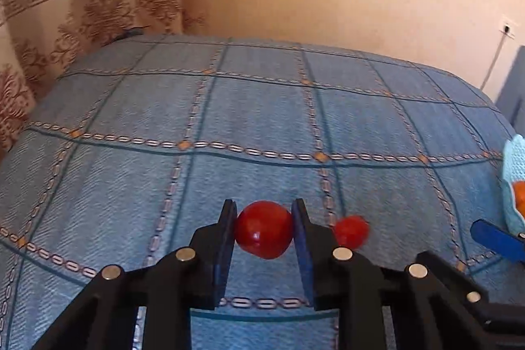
Which of the red tomato at pixel column 265, row 225 and the blue checked cloth at pixel column 131, row 155 is at the greater distance from the camera?
A: the blue checked cloth
B: the red tomato
A
Quick check: the red tomato at pixel column 265, row 225 wider than 6 cm?
A: Yes
B: No
B
